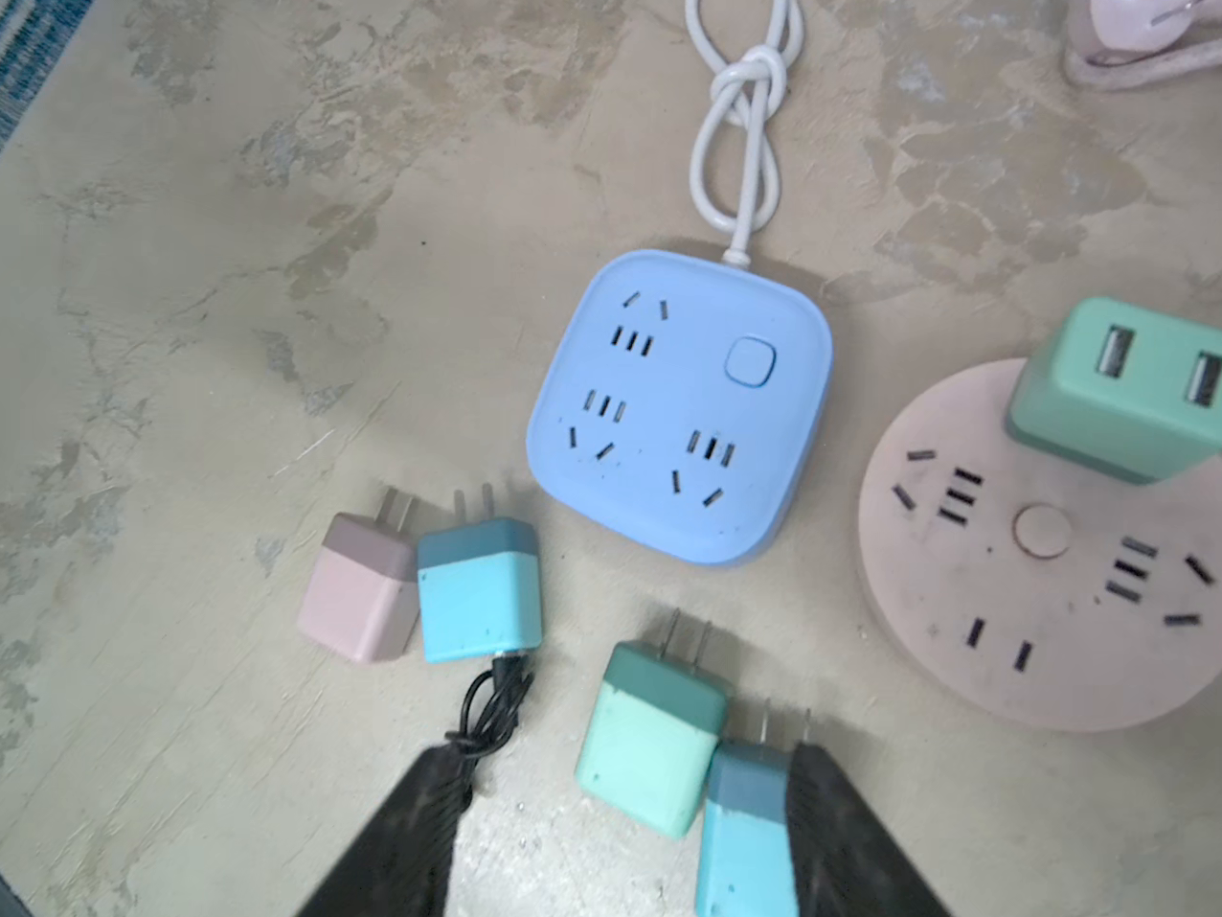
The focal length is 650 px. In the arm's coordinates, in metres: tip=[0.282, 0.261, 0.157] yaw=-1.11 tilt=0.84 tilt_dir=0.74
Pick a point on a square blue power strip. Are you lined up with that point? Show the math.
Square blue power strip: at (679, 404)
Where the gripper would land if lowered straight down: (726, 721)
Gap right in the picture ≈ -0.009 m
Gap up in the picture ≈ 0.096 m
Picture right, in the arm's axes = (cos(yaw), sin(yaw)) = (cos(-1.11), sin(-1.11)) = (0.445, -0.896)
Picture up, in the arm's axes = (-sin(yaw), cos(yaw)) = (0.896, 0.445)
Move = gap right × picture right + gap up × picture up = -0.009 × (0.445, -0.896) + 0.096 × (0.896, 0.445) = (0.082, 0.051) m
New position = tip + move = (0.282, 0.261) + (0.082, 0.051) = (0.364, 0.312) m
Distance to move = √(0.082² + 0.051²) = 0.097 m
Lined up (within 0.02 m)? 0.097 ≥ 0.02, so no
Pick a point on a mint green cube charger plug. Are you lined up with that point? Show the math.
Mint green cube charger plug: at (648, 745)
Where the gripper would land if lowered straight down: (726, 721)
Gap right in the picture ≈ -0.025 m
Gap up in the picture ≈ -0.007 m
Picture right, in the arm's axes = (cos(yaw), sin(yaw)) = (cos(-1.11), sin(-1.11)) = (0.445, -0.896)
Picture up, in the arm's axes = (-sin(yaw), cos(yaw)) = (0.896, 0.445)
Move = gap right × picture right + gap up × picture up = -0.025 × (0.445, -0.896) + (-0.007) × (0.896, 0.445) = (-0.017, 0.019) m
New position = tip + move = (0.282, 0.261) + (-0.017, 0.019) = (0.265, 0.280) m
Distance to move = √((-0.017)² + 0.019²) = 0.025 m
Lined up (within 0.02 m)? 0.025 ≥ 0.02, so no
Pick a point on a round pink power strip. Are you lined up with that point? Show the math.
Round pink power strip: at (1048, 593)
Where the gripper would land if lowered straight down: (726, 721)
Gap right in the picture ≈ 0.094 m
Gap up in the picture ≈ 0.034 m
Picture right, in the arm's axes = (cos(yaw), sin(yaw)) = (cos(-1.11), sin(-1.11)) = (0.445, -0.896)
Picture up, in the arm's axes = (-sin(yaw), cos(yaw)) = (0.896, 0.445)
Move = gap right × picture right + gap up × picture up = 0.094 × (0.445, -0.896) + 0.034 × (0.896, 0.445) = (0.072, -0.069) m
New position = tip + move = (0.282, 0.261) + (0.072, -0.069) = (0.354, 0.192) m
Distance to move = √(0.072² + (-0.069)²) = 0.100 m
Lined up (within 0.02 m)? 0.100 ≥ 0.02, so no
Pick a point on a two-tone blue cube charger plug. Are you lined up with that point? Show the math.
Two-tone blue cube charger plug: at (744, 852)
Where the gripper would land if lowered straight down: (726, 721)
Gap right in the picture ≈ 0.004 m
Gap up in the picture ≈ -0.033 m
Picture right, in the arm's axes = (cos(yaw), sin(yaw)) = (cos(-1.11), sin(-1.11)) = (0.445, -0.896)
Picture up, in the arm's axes = (-sin(yaw), cos(yaw)) = (0.896, 0.445)
Move = gap right × picture right + gap up × picture up = 0.004 × (0.445, -0.896) + (-0.033) × (0.896, 0.445) = (-0.028, -0.018) m
New position = tip + move = (0.282, 0.261) + (-0.028, -0.018) = (0.254, 0.243) m
Distance to move = √((-0.028)² + (-0.018)²) = 0.033 m
Lined up (within 0.02 m)? 0.033 ≥ 0.02, so no
